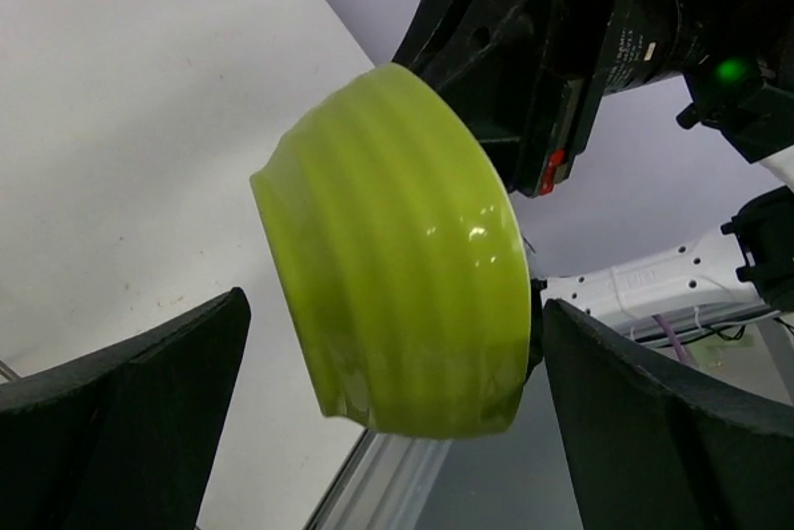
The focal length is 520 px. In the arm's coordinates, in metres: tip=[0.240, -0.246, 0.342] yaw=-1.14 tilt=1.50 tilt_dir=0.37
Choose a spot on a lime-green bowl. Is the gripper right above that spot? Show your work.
Lime-green bowl: at (394, 234)
Where the gripper would land: (393, 307)
Error right in the picture ≈ -0.026 m
Error up in the picture ≈ -0.004 m
Picture right, in the arm's axes = (cos(yaw), sin(yaw)) = (cos(-1.14), sin(-1.14)) = (0.418, -0.909)
Picture up, in the arm's axes = (-sin(yaw), cos(yaw)) = (0.909, 0.418)
Move = error right × picture right + error up × picture up = -0.026 × (0.418, -0.909) + (-0.004) × (0.909, 0.418) = (-0.015, 0.022) m
Target = tip + move = (0.240, -0.246) + (-0.015, 0.022) = (0.225, -0.224) m
Distance to move = √((-0.015)² + 0.022²) = 0.027 m
Lined up (within 0.02 m)? 0.027 ≥ 0.02, so no
